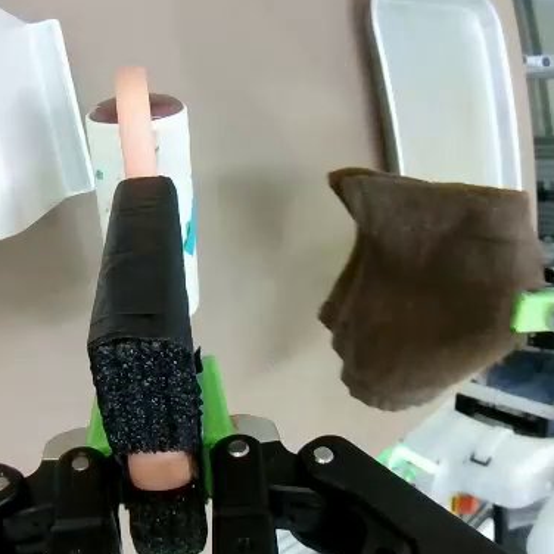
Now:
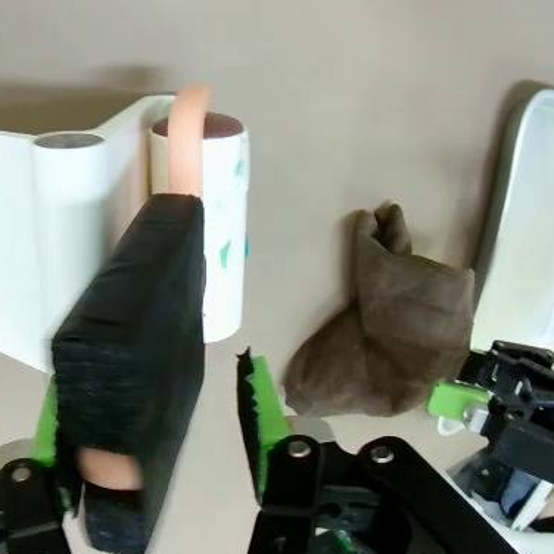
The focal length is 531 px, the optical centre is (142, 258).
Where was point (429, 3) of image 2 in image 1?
out of view
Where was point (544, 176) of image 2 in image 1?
[424, 70]
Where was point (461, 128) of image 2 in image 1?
[316, 31]
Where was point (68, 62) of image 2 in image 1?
out of view
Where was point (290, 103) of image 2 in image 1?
[143, 23]
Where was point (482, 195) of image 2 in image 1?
[363, 90]
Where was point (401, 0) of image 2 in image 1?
out of view
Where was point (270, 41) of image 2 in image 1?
out of view
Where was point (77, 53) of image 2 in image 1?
out of view
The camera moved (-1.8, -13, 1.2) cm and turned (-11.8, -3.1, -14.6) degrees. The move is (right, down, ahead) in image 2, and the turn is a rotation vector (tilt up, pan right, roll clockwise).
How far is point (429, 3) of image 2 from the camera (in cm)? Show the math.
In image 1: out of view, so can't triangulate
Depth by eye: about 29.2 cm
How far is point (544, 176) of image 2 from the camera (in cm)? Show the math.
In image 1: (424, 70)
Lens distortion: too large to triangulate
Depth by eye: about 42.6 cm
